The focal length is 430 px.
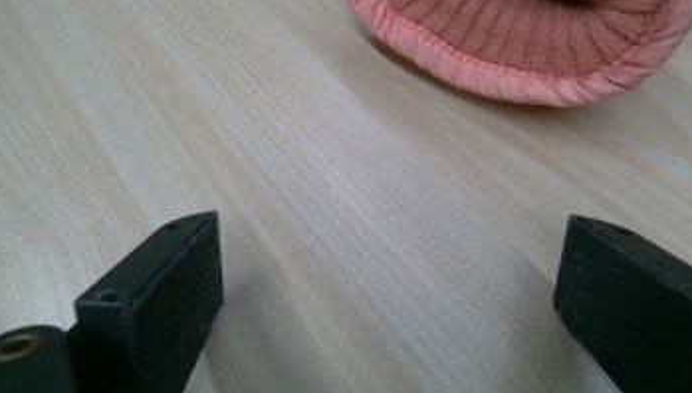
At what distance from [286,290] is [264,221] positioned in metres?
0.020

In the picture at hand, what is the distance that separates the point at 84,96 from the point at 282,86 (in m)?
0.063

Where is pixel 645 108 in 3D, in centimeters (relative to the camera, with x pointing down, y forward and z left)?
(-2.7, 13.4, -9.3)

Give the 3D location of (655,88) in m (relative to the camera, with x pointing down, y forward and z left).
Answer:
(-0.035, 0.138, -0.099)

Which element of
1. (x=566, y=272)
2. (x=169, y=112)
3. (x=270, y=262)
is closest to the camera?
(x=566, y=272)

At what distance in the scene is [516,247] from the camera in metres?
0.110

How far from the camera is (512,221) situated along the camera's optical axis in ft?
0.374

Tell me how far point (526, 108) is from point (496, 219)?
4.1cm

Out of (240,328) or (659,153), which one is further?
(659,153)

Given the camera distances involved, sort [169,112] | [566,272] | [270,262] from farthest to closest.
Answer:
[169,112] > [270,262] > [566,272]

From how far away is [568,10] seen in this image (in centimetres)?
11.4

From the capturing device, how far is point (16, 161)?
4.88 inches

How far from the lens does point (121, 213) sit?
0.115 metres

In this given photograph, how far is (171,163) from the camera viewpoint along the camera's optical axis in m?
0.123

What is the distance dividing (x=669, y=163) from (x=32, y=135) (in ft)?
0.614

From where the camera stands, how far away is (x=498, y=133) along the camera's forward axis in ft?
0.421

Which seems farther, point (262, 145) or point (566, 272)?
point (262, 145)

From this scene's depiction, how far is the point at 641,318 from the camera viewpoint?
0.066m

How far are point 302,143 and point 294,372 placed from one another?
62 millimetres

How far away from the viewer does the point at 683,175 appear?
0.122 meters

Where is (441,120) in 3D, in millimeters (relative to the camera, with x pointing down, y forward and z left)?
(-23, 131, -29)

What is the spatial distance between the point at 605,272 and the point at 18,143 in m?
0.154
